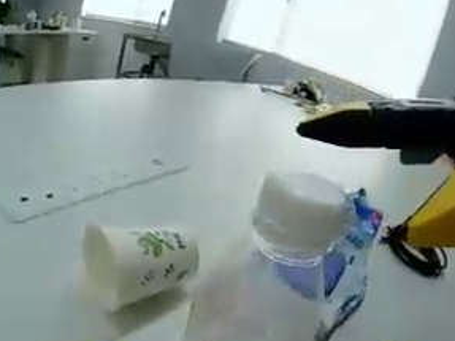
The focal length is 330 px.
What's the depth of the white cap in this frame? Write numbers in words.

One hundred seven millimetres.

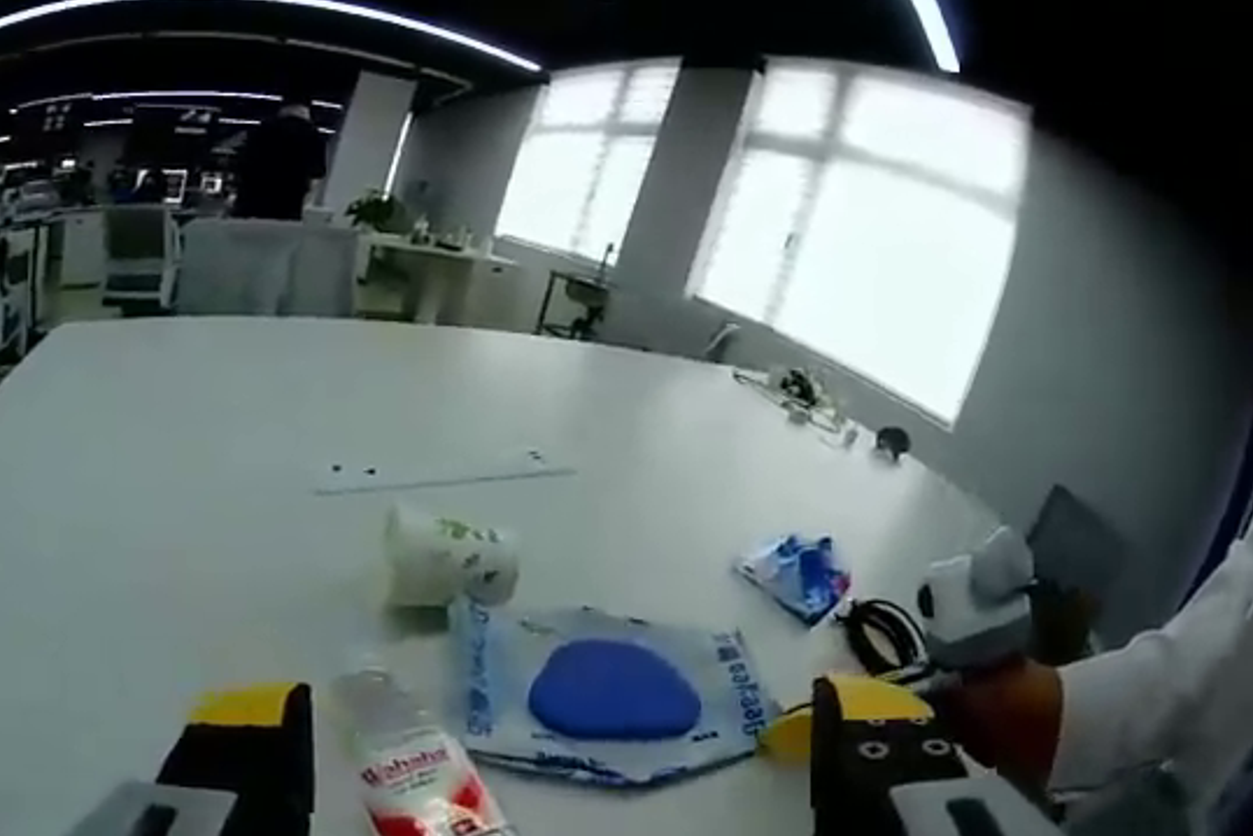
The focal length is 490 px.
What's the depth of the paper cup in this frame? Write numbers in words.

Two hundred eighty-one millimetres.

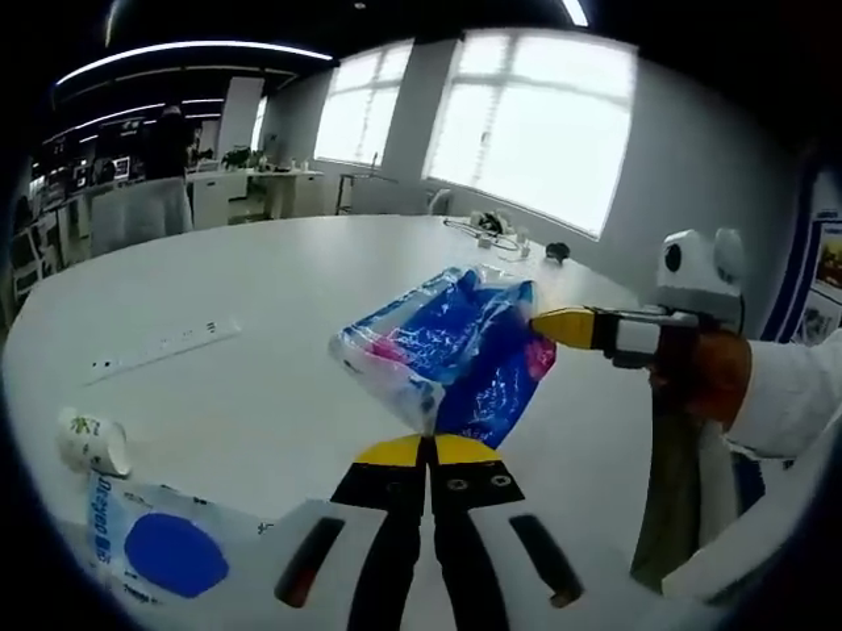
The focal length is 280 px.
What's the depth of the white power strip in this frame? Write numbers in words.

Three hundred seven millimetres.

